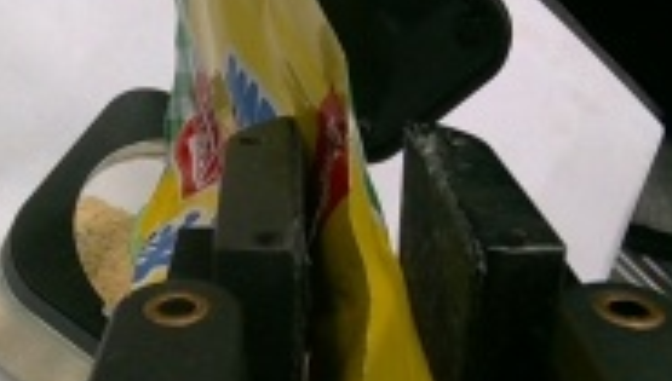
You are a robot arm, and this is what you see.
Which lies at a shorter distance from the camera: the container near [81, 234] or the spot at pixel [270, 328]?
spot at pixel [270, 328]

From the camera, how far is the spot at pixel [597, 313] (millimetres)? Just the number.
76

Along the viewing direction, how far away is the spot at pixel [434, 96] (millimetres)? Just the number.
211

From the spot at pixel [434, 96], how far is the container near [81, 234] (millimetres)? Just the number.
99

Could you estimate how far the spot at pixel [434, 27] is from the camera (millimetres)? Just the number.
199

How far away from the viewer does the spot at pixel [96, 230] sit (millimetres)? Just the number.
206

